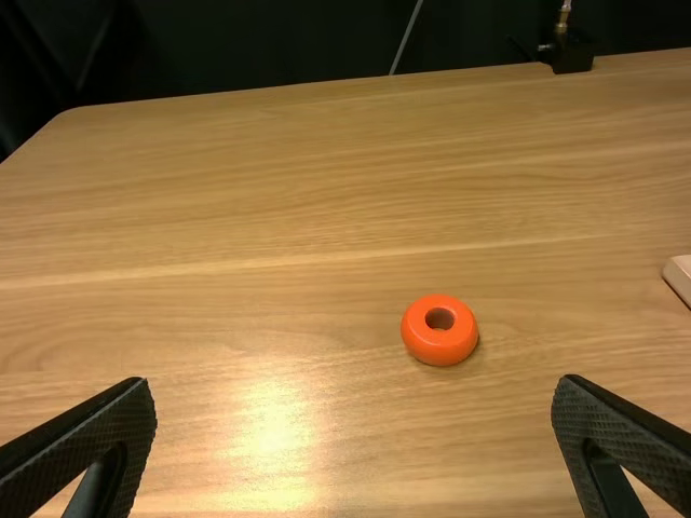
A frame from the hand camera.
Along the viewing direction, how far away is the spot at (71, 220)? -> Roughly 0.38 metres
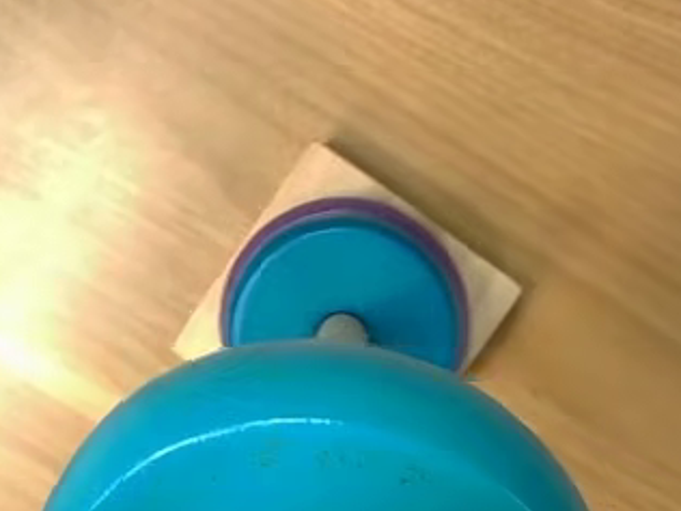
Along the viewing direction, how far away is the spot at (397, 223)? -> Roughly 0.24 metres
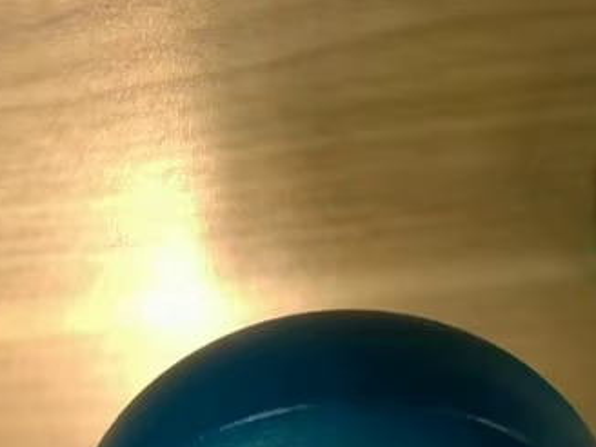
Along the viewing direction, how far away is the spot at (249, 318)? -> Roughly 0.17 metres
